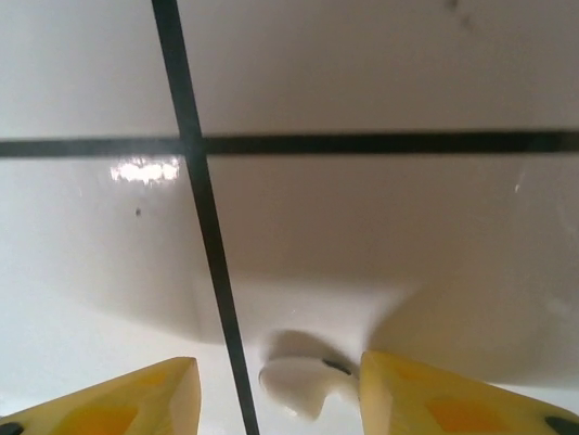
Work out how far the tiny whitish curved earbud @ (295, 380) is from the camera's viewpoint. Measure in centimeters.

9.7cm.

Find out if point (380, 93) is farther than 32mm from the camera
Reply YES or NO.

YES

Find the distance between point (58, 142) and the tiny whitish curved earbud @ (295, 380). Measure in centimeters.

My estimate is 7.0cm.

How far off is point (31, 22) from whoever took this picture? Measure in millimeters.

Estimated at 65mm.

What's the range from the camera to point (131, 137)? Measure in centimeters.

7.3cm or so.

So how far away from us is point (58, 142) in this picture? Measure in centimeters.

It's roughly 7.6cm from the lens.

